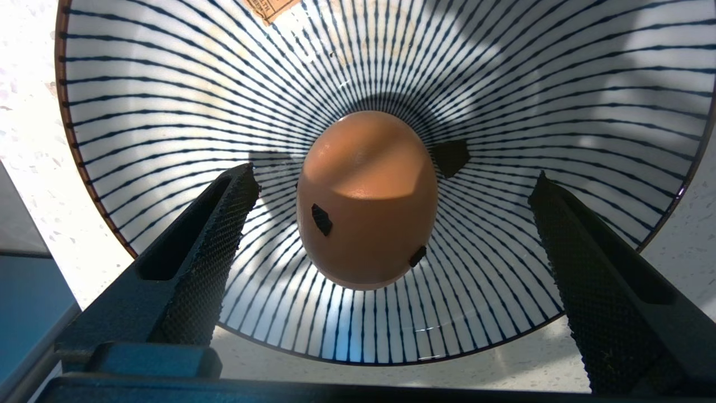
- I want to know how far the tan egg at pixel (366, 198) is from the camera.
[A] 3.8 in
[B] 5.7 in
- A
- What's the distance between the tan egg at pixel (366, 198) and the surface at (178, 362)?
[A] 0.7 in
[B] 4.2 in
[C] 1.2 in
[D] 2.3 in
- D
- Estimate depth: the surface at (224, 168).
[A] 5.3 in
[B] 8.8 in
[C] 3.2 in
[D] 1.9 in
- A
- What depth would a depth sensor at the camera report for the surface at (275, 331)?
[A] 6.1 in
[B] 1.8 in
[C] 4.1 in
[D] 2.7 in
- A
